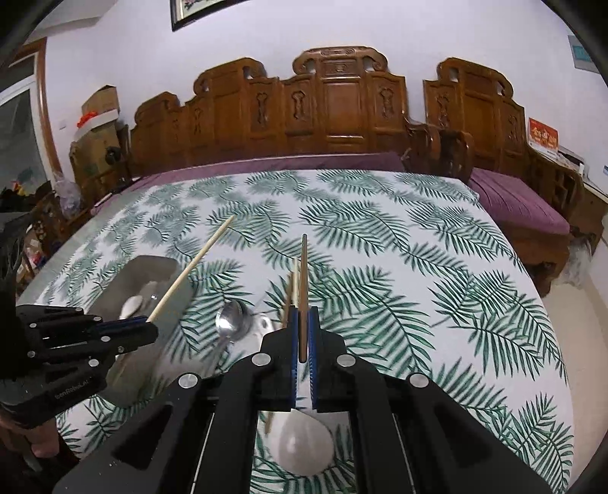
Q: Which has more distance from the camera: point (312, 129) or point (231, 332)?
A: I think point (312, 129).
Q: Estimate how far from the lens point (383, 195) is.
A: Approximately 487 mm.
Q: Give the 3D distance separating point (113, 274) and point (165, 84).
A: 1698 mm
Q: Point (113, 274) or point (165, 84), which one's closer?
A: Point (113, 274) is closer.
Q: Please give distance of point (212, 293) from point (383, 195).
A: Looks like 400 mm.
